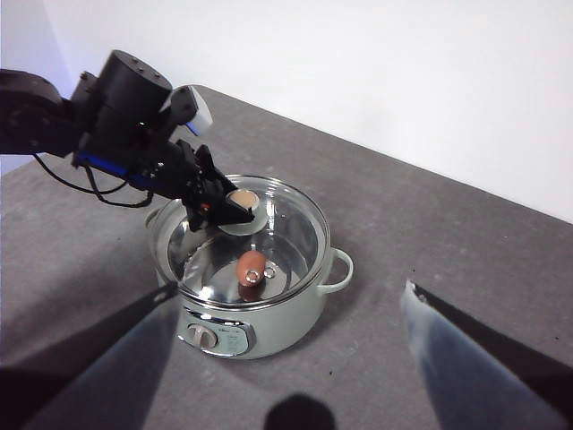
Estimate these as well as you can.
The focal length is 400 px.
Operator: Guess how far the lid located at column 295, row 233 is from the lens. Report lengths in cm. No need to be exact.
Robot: Its depth is about 62 cm.
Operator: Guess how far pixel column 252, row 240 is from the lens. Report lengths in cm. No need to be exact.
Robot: Its depth is about 63 cm.
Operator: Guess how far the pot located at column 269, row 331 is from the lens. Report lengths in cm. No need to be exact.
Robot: Its depth is about 50 cm.
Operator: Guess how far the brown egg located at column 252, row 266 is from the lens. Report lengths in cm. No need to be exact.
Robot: Its depth is about 57 cm.
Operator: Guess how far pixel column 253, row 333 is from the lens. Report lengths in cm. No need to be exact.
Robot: Its depth is about 49 cm.
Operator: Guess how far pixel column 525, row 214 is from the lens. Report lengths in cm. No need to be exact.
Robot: Its depth is about 80 cm.
